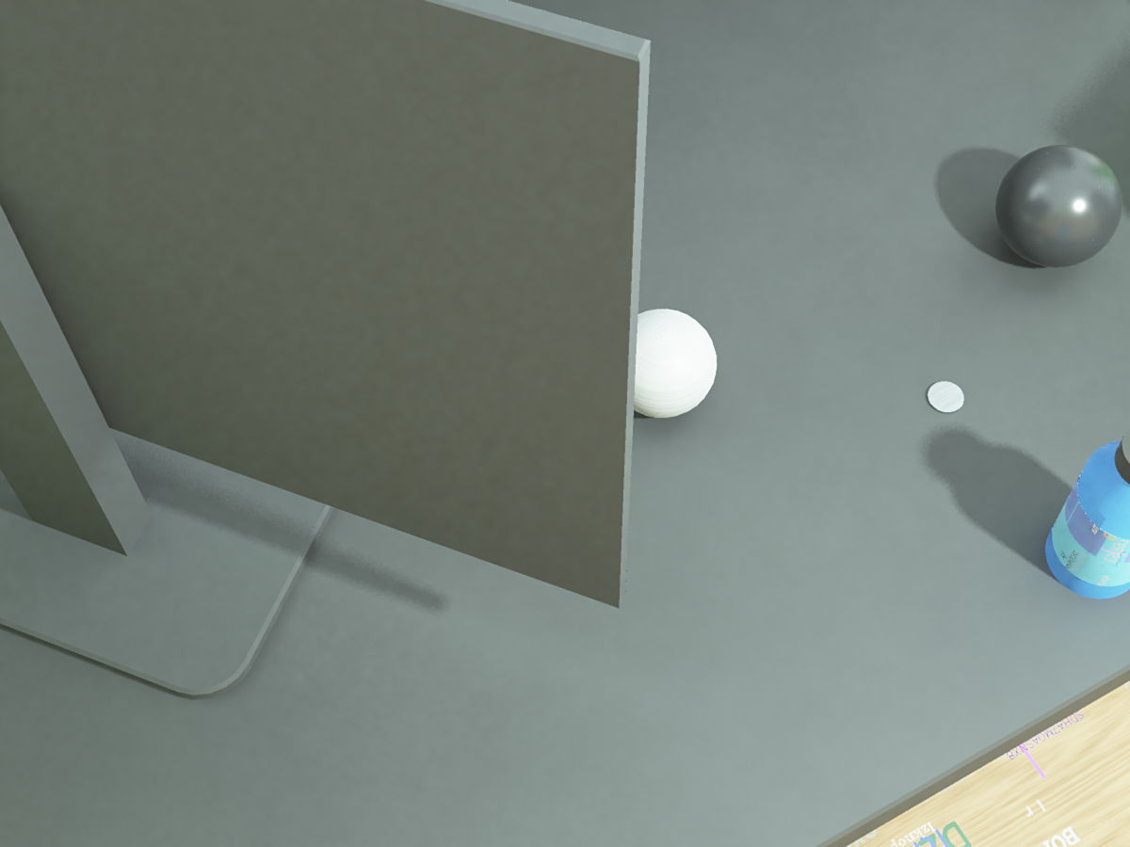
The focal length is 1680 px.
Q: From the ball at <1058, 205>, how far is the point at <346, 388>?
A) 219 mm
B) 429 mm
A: B) 429 mm
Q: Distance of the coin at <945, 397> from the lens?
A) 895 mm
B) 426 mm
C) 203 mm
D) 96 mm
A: A) 895 mm
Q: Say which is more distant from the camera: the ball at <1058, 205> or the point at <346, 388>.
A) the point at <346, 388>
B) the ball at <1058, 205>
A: B) the ball at <1058, 205>
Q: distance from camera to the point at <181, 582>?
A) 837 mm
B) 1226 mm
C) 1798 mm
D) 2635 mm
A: A) 837 mm
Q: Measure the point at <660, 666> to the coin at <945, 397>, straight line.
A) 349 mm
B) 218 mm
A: B) 218 mm
